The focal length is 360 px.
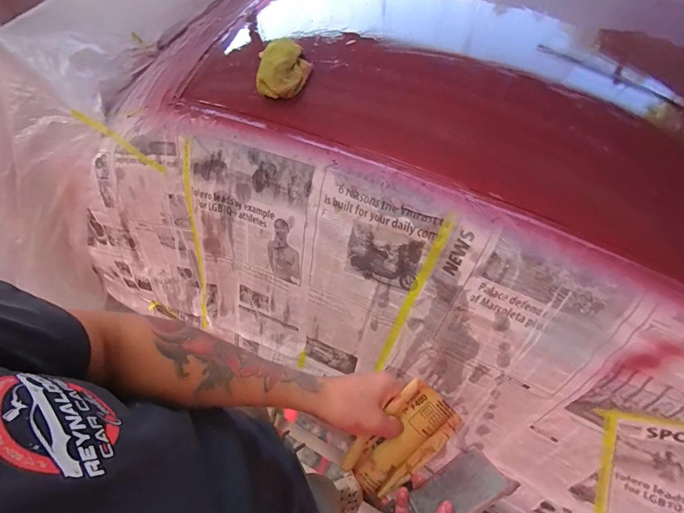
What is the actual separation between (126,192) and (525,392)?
3.277 feet

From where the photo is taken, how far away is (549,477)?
0.77m

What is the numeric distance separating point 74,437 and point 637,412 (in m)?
0.79

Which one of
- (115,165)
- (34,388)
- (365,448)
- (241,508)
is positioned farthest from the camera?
(115,165)

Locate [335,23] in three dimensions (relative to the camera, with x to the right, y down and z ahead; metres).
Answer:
(-0.040, -1.435, 2.190)

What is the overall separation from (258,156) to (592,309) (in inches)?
25.65

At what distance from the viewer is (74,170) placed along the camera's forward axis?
3.193ft

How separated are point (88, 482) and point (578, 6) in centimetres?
240.8

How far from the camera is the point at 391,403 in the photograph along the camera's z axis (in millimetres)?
414

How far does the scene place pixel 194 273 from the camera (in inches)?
37.18

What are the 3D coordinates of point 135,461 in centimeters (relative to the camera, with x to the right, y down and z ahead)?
(-12.6, 12.5, 21.8)

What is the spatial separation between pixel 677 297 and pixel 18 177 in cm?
149.8

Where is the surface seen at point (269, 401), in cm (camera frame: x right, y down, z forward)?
(-7.7, 15.2, 37.4)

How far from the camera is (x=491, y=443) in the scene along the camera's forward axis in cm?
78.9

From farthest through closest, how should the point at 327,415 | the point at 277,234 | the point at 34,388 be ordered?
the point at 277,234
the point at 327,415
the point at 34,388

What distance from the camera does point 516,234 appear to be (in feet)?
1.91

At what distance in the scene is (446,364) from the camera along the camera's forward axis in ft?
2.37

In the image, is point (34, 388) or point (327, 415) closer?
point (34, 388)

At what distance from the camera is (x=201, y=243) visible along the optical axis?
2.804 feet

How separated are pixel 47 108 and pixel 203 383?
3.051 feet

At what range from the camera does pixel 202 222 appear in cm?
82.2

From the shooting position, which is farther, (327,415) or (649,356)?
(649,356)

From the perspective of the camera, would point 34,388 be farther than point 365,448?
No
